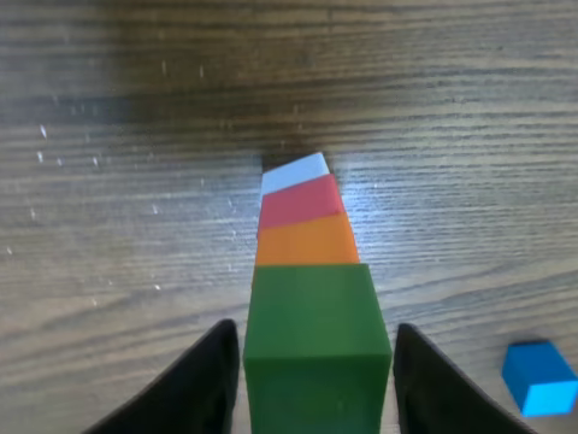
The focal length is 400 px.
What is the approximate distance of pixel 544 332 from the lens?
0.671 ft

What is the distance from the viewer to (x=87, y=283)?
0.621 ft

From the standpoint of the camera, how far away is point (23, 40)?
0.141 meters

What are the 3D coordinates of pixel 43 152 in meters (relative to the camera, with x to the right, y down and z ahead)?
(-0.095, -0.025, 0.159)

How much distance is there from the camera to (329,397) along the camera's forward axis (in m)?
0.073

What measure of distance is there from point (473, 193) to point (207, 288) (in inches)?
5.07

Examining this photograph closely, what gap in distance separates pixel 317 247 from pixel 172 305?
121 millimetres

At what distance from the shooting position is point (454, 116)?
0.150 meters

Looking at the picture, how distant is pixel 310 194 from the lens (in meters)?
0.124

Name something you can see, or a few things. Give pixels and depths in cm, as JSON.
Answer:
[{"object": "white cube", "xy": [294, 171], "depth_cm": 14.8}, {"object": "green cube", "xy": [316, 312], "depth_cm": 7.8}]

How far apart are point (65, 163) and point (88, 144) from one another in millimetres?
13

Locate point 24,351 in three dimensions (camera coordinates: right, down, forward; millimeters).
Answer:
(-136, 69, 210)

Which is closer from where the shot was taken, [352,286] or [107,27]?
[352,286]

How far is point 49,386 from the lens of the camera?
0.733ft

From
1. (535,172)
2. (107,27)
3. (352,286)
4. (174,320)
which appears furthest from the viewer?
(174,320)

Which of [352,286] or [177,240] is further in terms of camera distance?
[177,240]

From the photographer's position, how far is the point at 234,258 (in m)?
0.182

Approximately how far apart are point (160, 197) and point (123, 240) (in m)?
0.029
